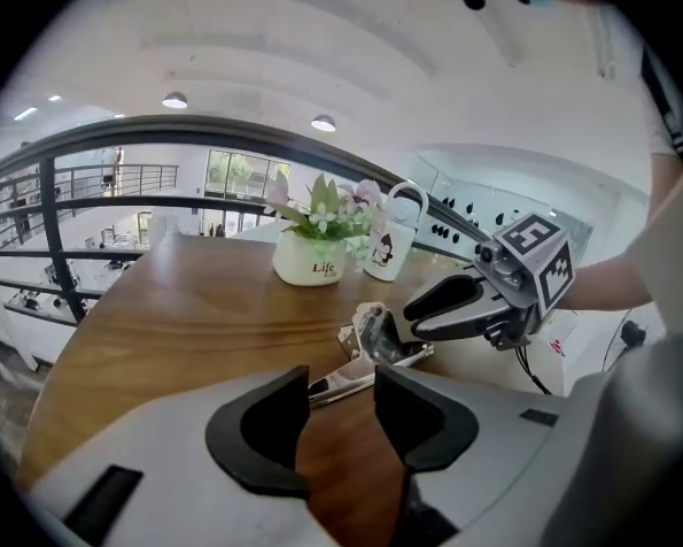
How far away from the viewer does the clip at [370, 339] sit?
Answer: It's roughly 165 mm from the lens.
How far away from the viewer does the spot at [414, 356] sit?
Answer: It's roughly 183 mm from the lens.
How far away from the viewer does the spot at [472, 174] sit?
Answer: It's roughly 3055 mm from the lens.
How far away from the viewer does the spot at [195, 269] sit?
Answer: It's roughly 227 mm from the lens.
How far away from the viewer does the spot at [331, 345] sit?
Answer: It's roughly 183 mm from the lens.
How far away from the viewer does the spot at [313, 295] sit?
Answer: It's roughly 262 mm from the lens.
